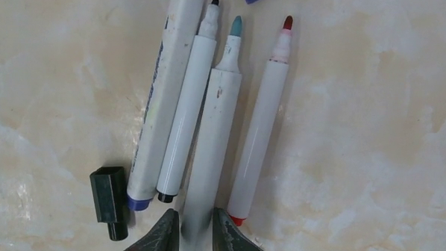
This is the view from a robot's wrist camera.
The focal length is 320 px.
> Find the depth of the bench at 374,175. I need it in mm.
142 mm
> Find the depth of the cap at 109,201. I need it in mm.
144 mm
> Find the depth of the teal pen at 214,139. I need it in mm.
134 mm
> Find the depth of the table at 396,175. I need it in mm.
141 mm
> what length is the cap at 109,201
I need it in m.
0.035 m
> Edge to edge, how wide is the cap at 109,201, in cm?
1.4 cm
